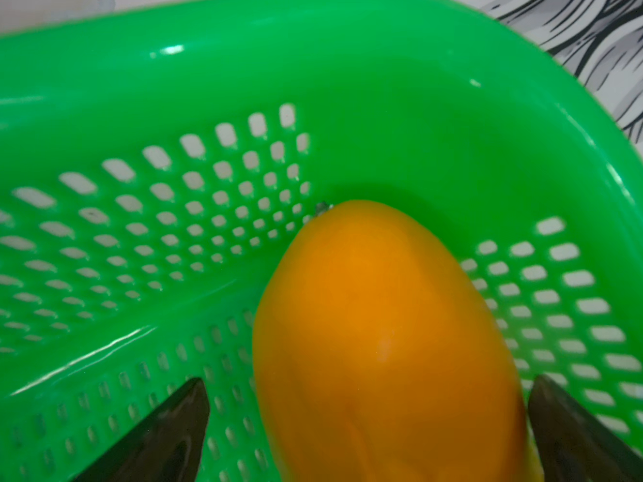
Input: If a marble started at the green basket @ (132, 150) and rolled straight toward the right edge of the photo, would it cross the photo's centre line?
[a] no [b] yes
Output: [b]
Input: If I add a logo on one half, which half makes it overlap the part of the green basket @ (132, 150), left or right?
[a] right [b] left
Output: [b]
